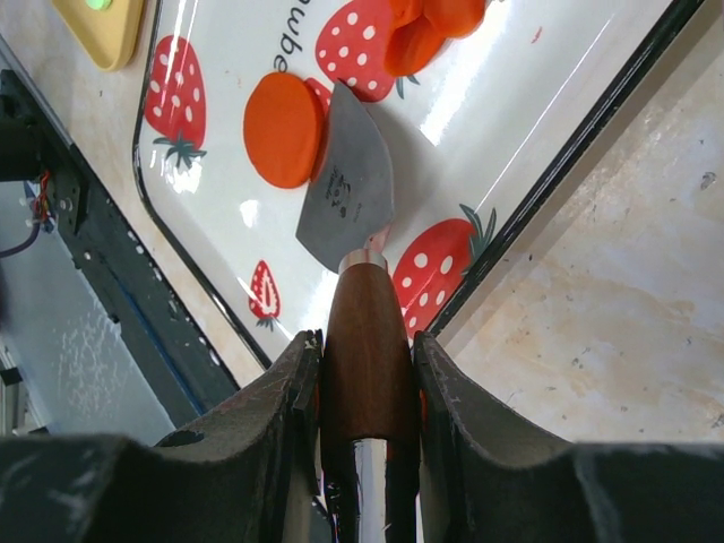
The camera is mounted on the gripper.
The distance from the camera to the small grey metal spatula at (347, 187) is 25 centimetres.
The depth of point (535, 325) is 20 centimetres.
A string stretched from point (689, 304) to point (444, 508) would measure 14 centimetres.
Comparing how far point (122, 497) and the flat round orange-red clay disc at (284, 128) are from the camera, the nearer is point (122, 497).
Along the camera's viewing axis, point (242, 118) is 30 centimetres out.
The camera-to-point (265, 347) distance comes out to 34 centimetres.
